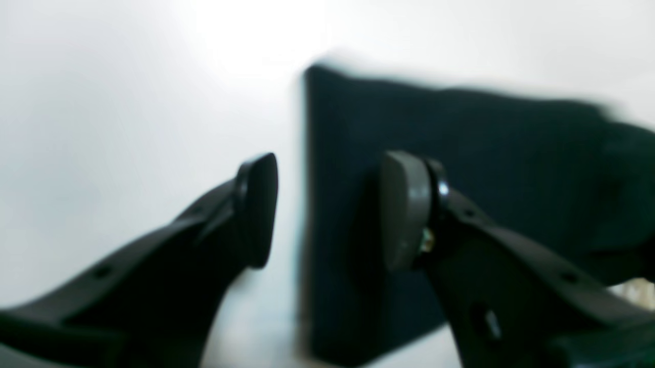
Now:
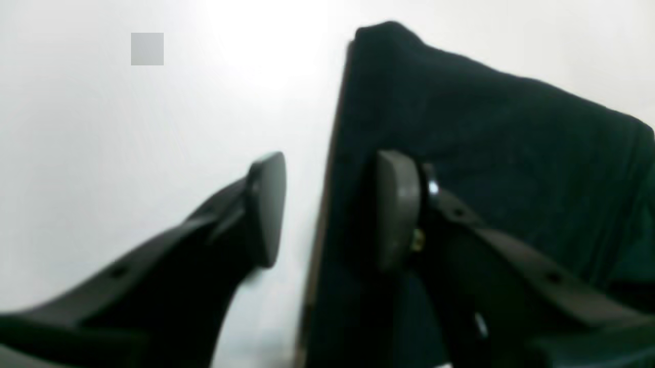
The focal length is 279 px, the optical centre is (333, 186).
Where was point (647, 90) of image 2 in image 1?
[608, 63]
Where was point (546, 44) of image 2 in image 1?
[486, 35]
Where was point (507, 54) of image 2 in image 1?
[445, 49]
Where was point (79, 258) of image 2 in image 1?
[94, 246]
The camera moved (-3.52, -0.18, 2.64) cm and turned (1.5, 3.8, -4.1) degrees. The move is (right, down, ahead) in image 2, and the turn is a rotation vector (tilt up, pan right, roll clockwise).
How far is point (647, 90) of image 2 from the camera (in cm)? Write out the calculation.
In image 1: (608, 63)
Lens distortion: too large to triangulate
Depth: about 22.6 cm
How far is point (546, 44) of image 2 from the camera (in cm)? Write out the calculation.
In image 1: (486, 35)
Lens distortion: small
Without the rotation = (486, 35) rotated by (-1.5, -3.8, 4.1) degrees = (471, 59)
Parallax in x = 471 - 546 = -75 px
Pixels from centre = 471 - 333 = 138 px
Depth = (focal length * move right - pixels from centre * move ahead) / parallax = (279 * (-3.52) - 138 * 2.64) / (-75) = (-982.08 - 364.32) / (-75) = -1346.4 / (-75) = 18.0 cm
